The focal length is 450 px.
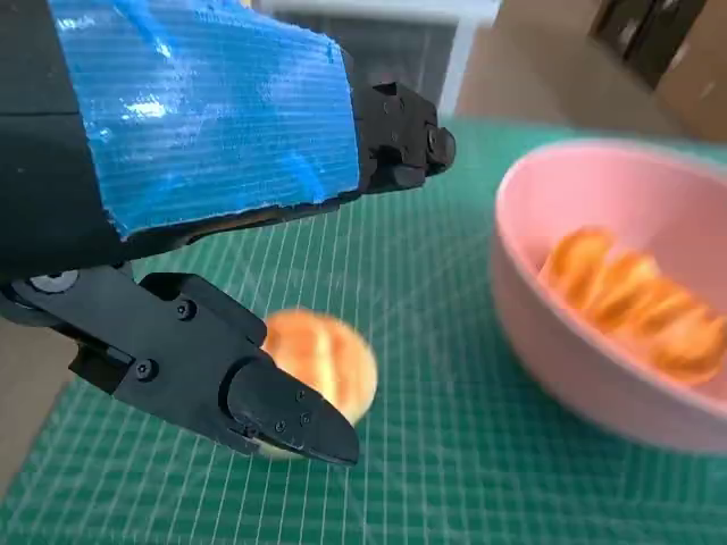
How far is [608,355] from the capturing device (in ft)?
0.552

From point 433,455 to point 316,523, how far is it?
0.067m

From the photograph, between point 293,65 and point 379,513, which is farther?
point 379,513

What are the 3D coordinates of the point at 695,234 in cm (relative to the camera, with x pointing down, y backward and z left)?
(-2.7, -29.4, -22.2)

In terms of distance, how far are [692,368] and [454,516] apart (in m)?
0.145

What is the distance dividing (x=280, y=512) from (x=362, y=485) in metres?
0.041

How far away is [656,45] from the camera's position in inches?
83.97

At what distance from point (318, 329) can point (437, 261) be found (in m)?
0.138

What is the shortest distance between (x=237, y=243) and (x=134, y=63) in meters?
0.272

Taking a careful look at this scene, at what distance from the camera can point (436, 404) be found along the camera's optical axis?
0.250 metres

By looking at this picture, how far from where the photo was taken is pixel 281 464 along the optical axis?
21.9 centimetres

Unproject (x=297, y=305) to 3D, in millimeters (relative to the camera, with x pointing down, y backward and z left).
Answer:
(20, -288, 42)

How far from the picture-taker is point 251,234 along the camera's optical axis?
32.9cm

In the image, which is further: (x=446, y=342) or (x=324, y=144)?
(x=446, y=342)

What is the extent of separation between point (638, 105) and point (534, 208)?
2.230 meters

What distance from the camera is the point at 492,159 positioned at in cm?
43.5

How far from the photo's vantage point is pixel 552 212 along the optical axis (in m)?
0.294

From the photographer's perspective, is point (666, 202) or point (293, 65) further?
point (666, 202)

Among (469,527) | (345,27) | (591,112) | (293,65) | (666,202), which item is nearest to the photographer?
(293,65)

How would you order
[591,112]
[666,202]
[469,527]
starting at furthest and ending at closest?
[591,112] > [666,202] > [469,527]

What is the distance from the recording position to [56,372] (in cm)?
23.9

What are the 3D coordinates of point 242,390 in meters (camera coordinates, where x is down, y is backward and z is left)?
(0.023, -0.089, 0.024)

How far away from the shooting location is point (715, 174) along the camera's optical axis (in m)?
0.282
